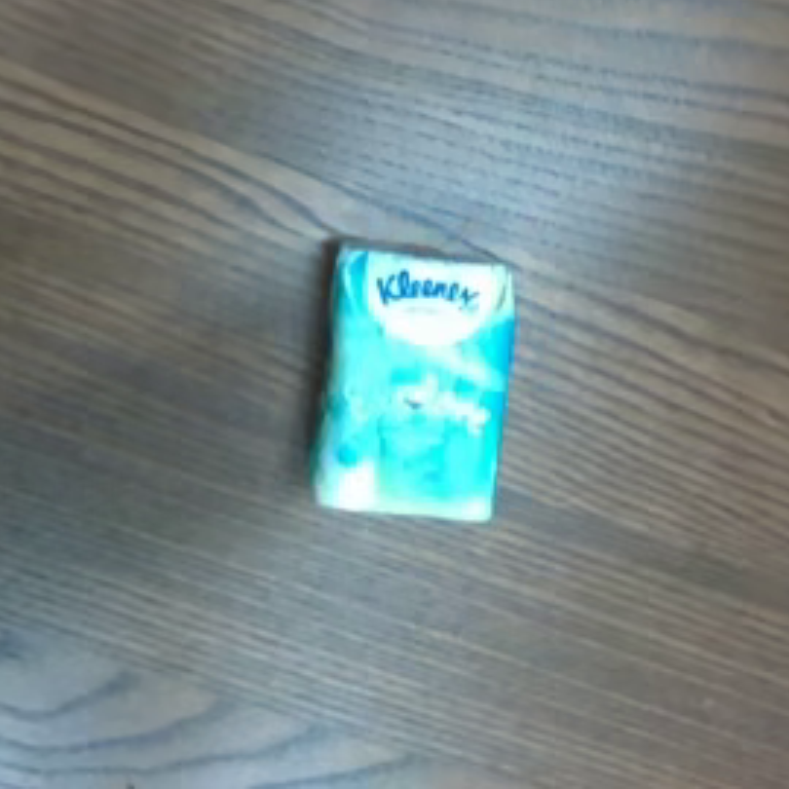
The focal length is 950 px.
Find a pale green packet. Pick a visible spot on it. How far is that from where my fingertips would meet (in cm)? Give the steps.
Where the fingertips would meet: pixel (362, 601), depth ≈ 9.5 cm
Pale green packet: pixel (422, 308), depth ≈ 26.8 cm
Ahead = object depth - fingertip depth = 26.8 - 9.5 = 17.3 cm
Right of the fingertips ≈ 1.5 cm
Down from the fingertips ≈ -2.2 cm
Straight-line distance = √(ahead² + right² + down²) = √(17.3² + 1.5² + (-2.2)²) = 17.5 cm
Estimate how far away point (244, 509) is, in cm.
29.3
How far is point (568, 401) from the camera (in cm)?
30.5
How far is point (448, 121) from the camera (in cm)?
29.5
